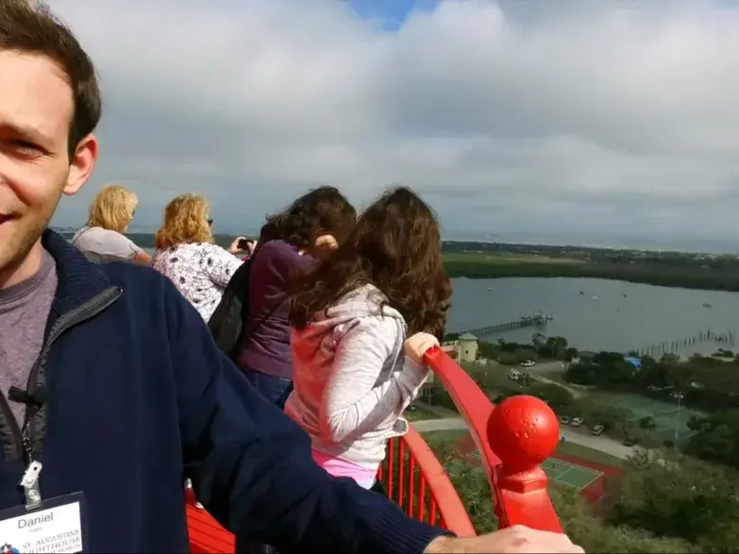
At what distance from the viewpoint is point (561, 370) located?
3632 cm

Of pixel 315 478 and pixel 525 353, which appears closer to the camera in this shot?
pixel 315 478

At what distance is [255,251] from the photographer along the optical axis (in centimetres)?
309

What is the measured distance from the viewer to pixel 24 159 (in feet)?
2.99

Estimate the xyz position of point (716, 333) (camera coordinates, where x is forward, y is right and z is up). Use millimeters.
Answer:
(42978, 22551, -3680)

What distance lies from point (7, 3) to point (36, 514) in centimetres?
71

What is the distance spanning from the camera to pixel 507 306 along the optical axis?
146 ft

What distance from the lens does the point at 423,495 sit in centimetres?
239

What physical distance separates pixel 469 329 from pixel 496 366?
6.37 m

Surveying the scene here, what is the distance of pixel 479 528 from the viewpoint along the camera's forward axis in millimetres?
3160

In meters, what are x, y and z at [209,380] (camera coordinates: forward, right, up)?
(1.04, -0.26, -0.17)

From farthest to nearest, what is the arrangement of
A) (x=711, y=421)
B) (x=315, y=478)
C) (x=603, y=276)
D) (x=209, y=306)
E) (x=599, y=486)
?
(x=603, y=276) → (x=711, y=421) → (x=599, y=486) → (x=209, y=306) → (x=315, y=478)

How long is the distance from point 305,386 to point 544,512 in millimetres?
1149

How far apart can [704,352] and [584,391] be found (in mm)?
11790

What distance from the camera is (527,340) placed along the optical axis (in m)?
39.1

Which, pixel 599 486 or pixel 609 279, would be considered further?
pixel 609 279

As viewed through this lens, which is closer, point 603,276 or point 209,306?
point 209,306

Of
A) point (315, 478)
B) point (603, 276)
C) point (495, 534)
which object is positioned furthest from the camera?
point (603, 276)

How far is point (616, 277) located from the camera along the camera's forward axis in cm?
4528

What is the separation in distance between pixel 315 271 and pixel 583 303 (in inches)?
1965

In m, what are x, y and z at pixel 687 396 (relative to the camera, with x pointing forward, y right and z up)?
(37.58, 18.07, -6.82)

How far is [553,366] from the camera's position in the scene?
36.7 metres

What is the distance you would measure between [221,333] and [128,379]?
81.0 inches
